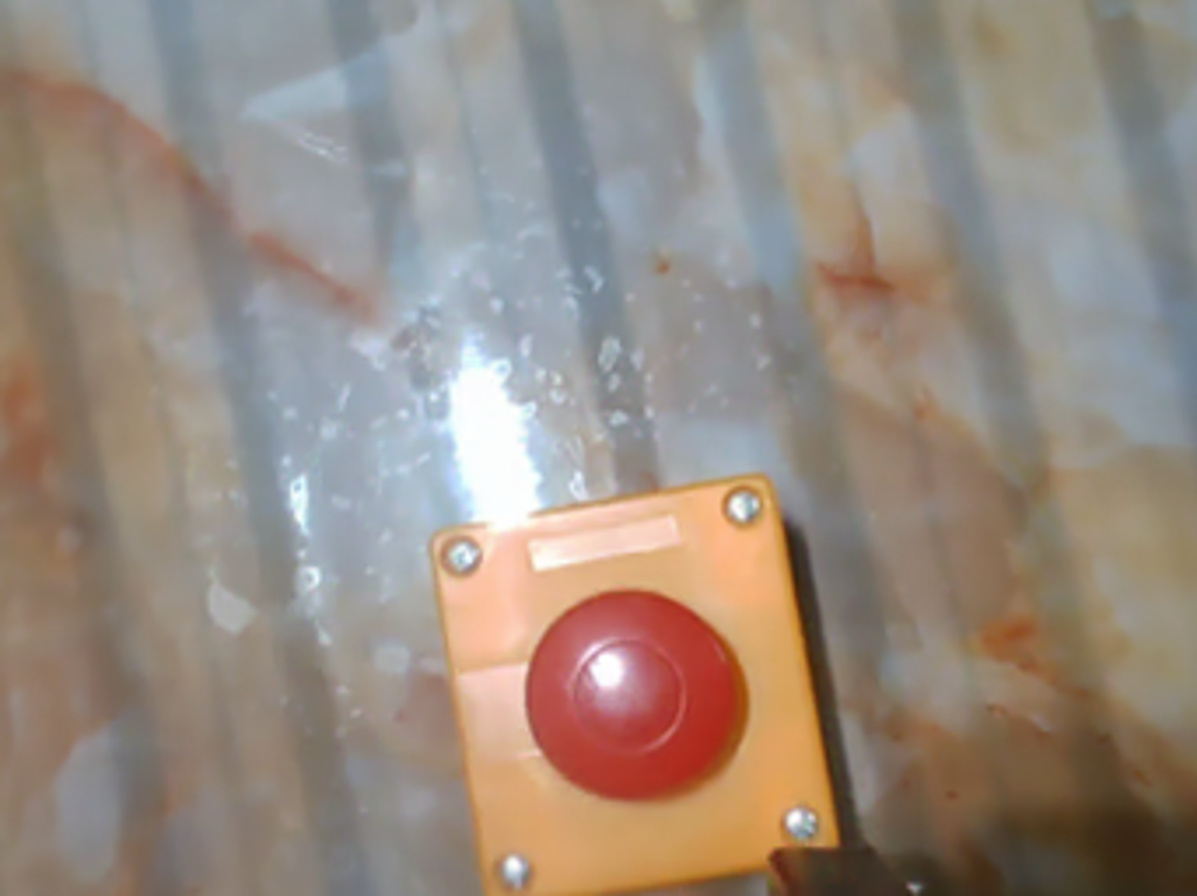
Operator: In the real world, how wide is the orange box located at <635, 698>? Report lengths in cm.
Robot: 7.0 cm.
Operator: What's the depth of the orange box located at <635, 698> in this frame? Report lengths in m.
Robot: 0.297 m.
